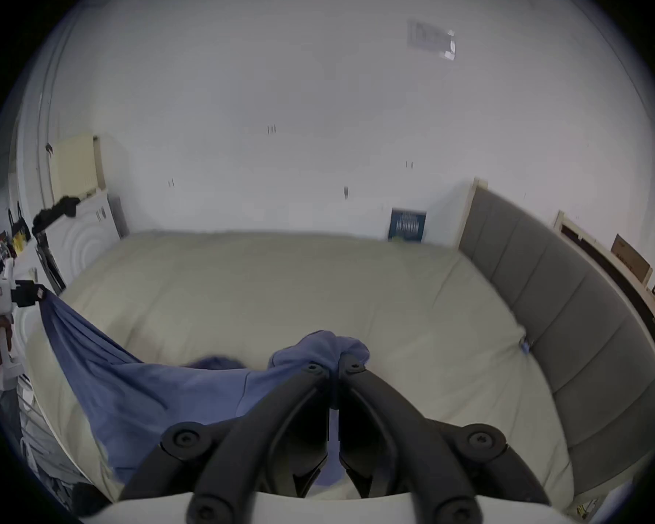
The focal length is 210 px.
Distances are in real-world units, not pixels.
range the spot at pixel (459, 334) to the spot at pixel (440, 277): 255 millimetres.
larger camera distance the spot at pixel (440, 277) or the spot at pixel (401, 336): The spot at pixel (440, 277).
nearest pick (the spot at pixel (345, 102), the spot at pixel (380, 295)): The spot at pixel (380, 295).
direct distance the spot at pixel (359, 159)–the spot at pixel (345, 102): 259 millimetres.
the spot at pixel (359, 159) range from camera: 817 millimetres.
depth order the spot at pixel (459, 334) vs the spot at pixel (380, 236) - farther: The spot at pixel (380, 236).
